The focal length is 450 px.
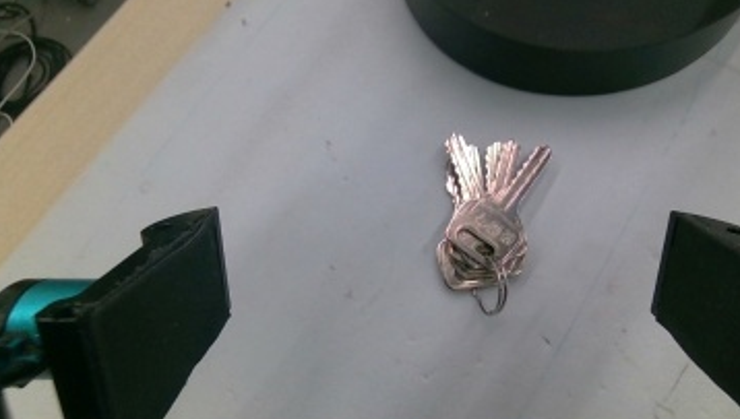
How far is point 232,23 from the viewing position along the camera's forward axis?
220 mm

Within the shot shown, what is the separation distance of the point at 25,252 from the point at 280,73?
136 millimetres

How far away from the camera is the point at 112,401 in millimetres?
61

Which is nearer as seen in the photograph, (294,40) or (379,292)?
(379,292)

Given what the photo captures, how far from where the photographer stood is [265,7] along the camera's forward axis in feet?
0.716

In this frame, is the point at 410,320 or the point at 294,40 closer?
the point at 410,320

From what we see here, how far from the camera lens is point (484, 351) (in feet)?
0.504

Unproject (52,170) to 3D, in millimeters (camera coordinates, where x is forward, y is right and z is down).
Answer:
(241, -165, -21)

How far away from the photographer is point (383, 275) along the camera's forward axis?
0.553 feet

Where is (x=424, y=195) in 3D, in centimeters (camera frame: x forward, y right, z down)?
(17.5, 2.2, -0.6)

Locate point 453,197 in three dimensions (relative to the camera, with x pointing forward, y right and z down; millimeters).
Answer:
(172, 32, -5)

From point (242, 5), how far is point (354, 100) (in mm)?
83

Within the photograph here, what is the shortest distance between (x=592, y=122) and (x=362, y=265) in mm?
105

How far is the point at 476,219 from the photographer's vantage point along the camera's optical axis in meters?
0.166

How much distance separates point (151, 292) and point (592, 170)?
0.152 metres

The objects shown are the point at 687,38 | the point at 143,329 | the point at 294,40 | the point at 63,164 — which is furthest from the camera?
the point at 63,164

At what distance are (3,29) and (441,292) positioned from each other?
1552 millimetres

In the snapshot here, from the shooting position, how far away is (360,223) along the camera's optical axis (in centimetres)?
17.7

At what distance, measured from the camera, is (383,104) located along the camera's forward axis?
7.48 inches

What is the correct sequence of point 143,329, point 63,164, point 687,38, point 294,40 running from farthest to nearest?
1. point 63,164
2. point 294,40
3. point 687,38
4. point 143,329

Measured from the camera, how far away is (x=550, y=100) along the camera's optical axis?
17.6 centimetres

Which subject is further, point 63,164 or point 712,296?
point 63,164

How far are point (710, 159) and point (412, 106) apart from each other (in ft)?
0.374
